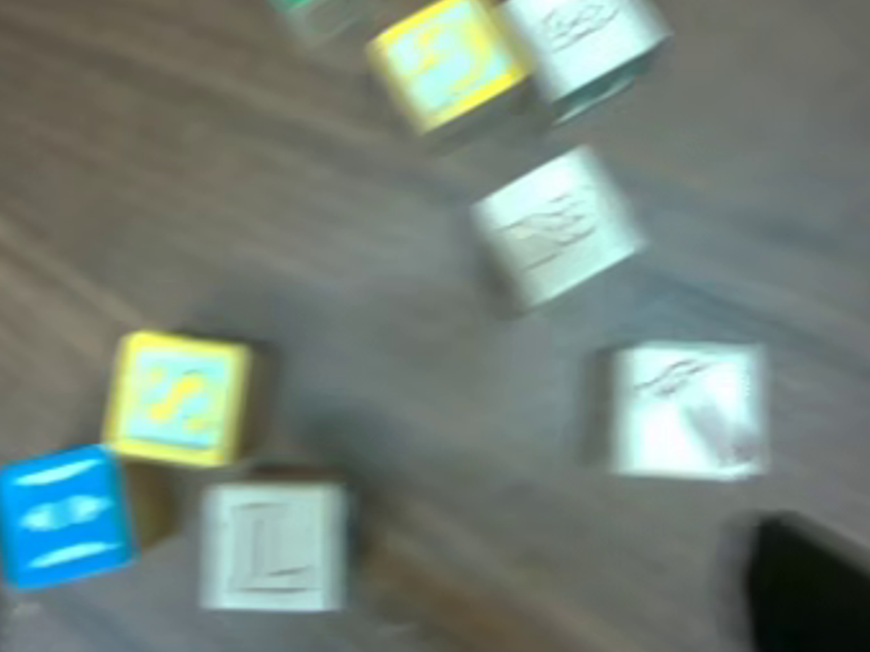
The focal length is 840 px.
Does the yellow cube at (178, 376) measure less than 50 mm from side to side? Return a boolean.
=> true
